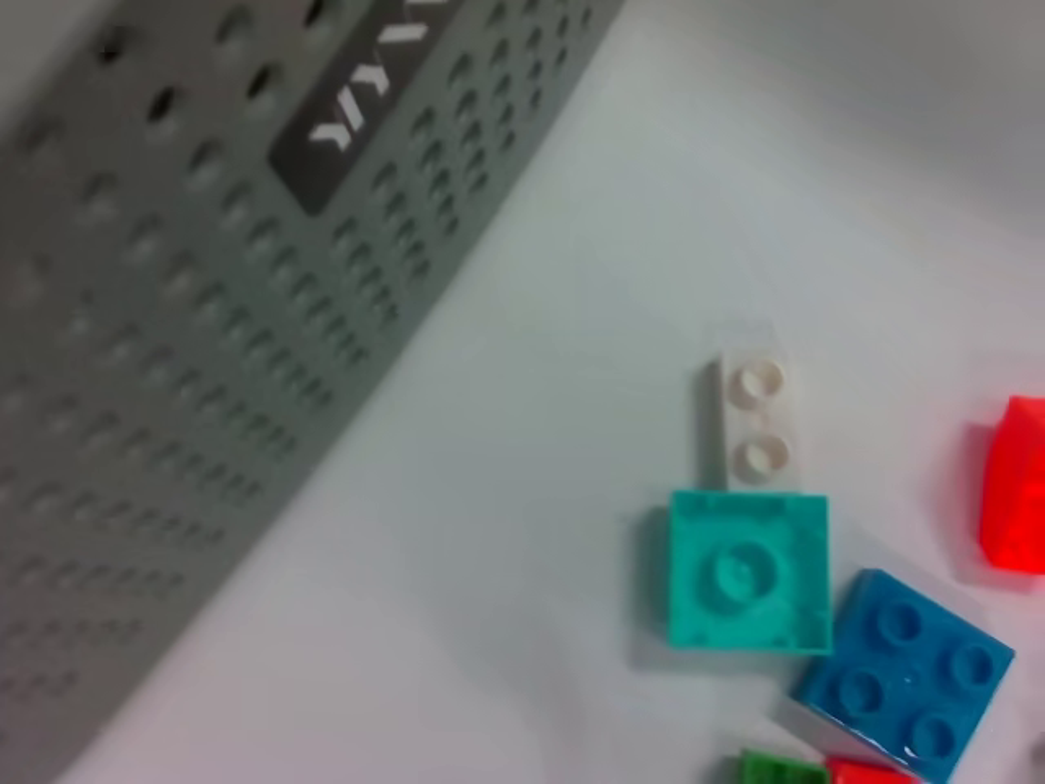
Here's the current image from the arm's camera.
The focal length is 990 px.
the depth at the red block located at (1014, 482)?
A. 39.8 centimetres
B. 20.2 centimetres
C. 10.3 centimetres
B
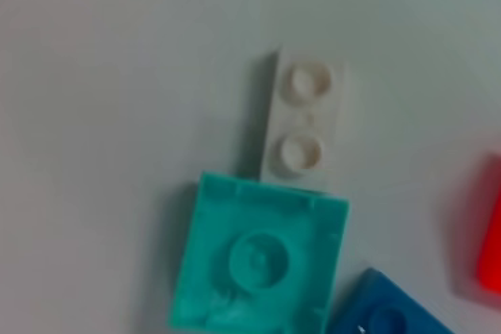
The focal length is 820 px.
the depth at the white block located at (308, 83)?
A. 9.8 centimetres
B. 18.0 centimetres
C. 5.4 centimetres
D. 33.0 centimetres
B
